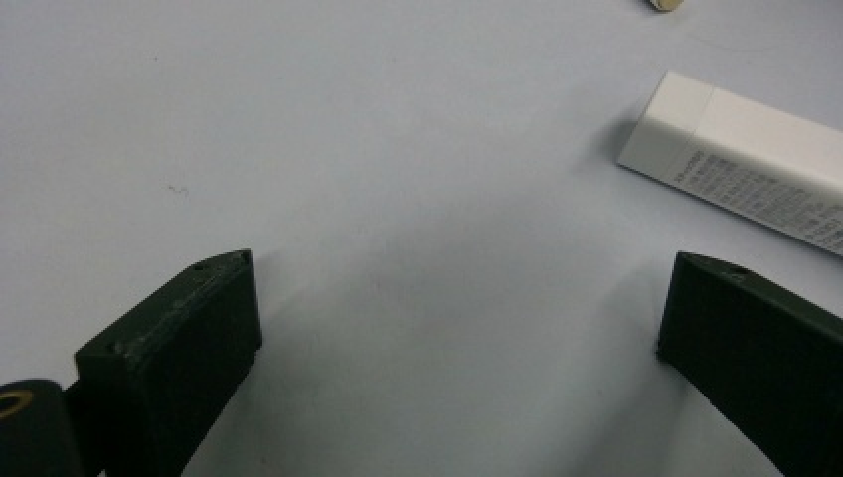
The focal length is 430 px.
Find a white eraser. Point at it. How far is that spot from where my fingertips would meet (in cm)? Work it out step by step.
Where the fingertips would meet: pixel (458, 267), depth ~ 11.4 cm
White eraser: pixel (742, 165), depth ~ 9.8 cm
Ahead = object depth - fingertip depth = 9.8 - 11.4 = -1.6 cm
Right of the fingertips ~ 6.4 cm
Down from the fingertips ~ -2.4 cm
Straight-line distance = sqrt(ahead**2 + right**2 + down**2) = sqrt((-1.6)**2 + 6.4**2 + (-2.4)**2) = 7.0 cm
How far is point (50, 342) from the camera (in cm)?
10.1
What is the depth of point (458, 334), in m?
0.100
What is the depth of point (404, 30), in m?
0.144
